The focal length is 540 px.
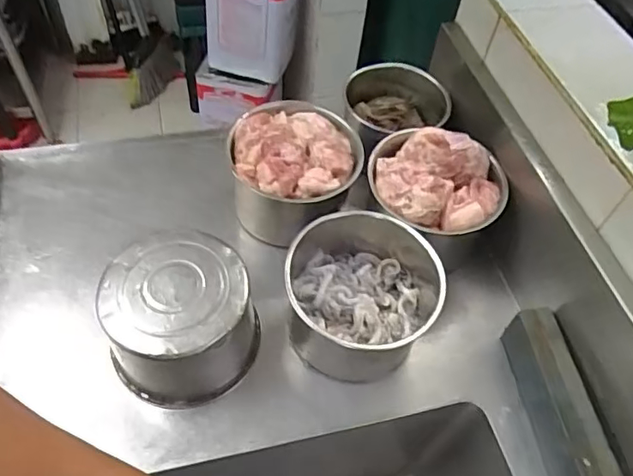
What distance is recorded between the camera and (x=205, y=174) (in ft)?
2.73

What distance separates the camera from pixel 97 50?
8.242 feet

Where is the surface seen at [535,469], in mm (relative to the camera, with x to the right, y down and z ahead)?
(242, 255, 596)

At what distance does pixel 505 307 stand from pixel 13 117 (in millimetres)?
2028

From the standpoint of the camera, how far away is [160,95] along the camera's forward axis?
8.086ft

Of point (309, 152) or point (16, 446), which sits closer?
point (16, 446)

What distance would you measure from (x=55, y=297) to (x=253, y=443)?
32.6 centimetres

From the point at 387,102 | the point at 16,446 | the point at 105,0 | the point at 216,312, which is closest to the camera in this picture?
the point at 16,446

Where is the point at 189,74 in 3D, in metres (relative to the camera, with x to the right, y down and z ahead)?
(-0.552, -0.712, 2.358)

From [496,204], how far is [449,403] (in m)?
0.26

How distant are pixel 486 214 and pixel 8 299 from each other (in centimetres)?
62.3

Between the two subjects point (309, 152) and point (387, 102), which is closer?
point (309, 152)

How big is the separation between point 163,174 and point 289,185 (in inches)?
10.95

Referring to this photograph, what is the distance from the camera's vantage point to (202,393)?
2.033 feet

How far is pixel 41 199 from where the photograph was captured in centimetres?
79.4

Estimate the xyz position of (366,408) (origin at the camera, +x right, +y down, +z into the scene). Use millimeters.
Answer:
(58, 195, 620)

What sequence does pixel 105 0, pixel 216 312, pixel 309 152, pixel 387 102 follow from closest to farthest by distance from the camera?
1. pixel 216 312
2. pixel 309 152
3. pixel 387 102
4. pixel 105 0

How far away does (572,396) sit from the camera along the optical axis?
0.58 m

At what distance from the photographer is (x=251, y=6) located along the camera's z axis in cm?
166.8

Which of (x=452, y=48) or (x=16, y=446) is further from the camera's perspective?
(x=452, y=48)

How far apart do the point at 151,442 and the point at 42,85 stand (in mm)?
2449

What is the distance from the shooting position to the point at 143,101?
2465 mm

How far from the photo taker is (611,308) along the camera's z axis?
61.2 centimetres
